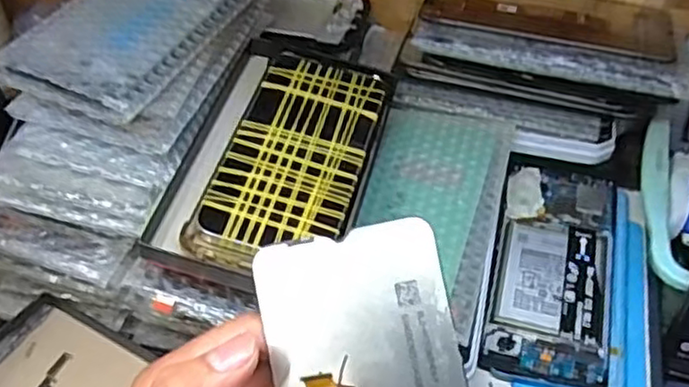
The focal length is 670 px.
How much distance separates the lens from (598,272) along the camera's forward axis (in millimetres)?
401

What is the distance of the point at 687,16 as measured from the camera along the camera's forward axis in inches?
18.17

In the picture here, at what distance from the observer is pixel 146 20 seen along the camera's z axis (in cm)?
37.7

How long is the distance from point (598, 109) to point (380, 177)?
0.15 metres

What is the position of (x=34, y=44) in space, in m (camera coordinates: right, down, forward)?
(-0.159, -0.075, 0.347)

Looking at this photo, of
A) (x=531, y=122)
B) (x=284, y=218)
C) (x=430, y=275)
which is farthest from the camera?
(x=531, y=122)

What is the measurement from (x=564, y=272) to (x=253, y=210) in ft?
0.63

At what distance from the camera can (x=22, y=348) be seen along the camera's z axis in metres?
0.38

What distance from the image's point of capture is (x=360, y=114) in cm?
39.9

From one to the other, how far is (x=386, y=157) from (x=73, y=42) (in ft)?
0.63

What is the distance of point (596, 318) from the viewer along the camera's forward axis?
0.38 m

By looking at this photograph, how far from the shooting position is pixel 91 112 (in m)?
0.34

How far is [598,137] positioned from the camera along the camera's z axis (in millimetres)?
442

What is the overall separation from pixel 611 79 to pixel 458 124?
0.306 feet

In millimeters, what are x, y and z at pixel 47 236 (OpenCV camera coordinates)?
(-165, 25, 366)

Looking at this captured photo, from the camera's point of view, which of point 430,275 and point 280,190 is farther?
point 280,190

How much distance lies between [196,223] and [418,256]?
133mm

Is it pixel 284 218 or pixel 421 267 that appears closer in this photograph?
pixel 421 267

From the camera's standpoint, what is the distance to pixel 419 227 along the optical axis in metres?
0.26

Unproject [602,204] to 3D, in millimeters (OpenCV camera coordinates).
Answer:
(166, 9, 437)

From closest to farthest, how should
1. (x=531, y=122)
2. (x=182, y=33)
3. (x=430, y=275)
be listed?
(x=430, y=275) < (x=182, y=33) < (x=531, y=122)

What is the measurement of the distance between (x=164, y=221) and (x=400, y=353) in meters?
0.16

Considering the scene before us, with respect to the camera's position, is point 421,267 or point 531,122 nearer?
point 421,267
